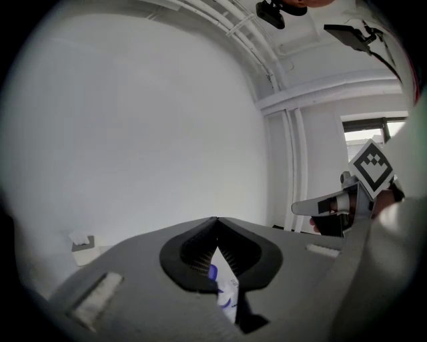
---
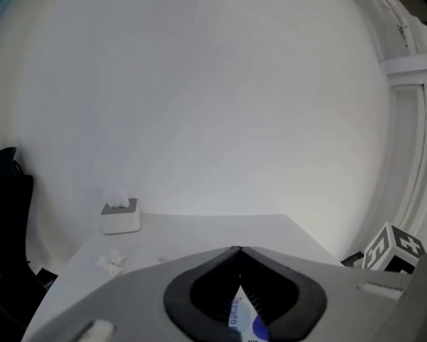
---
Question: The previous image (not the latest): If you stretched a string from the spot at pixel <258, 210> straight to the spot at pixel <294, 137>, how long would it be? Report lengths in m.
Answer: Roughly 1.105m in a straight line.

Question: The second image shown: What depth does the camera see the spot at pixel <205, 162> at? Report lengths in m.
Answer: Estimated at 0.493m.

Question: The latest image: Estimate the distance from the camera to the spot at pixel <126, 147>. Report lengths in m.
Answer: It's 0.450m away.

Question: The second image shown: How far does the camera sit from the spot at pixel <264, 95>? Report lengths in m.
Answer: Estimated at 0.460m.

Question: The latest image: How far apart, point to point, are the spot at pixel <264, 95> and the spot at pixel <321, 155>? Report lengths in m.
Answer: That's roughly 0.411m.

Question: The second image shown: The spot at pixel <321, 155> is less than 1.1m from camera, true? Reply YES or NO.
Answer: YES

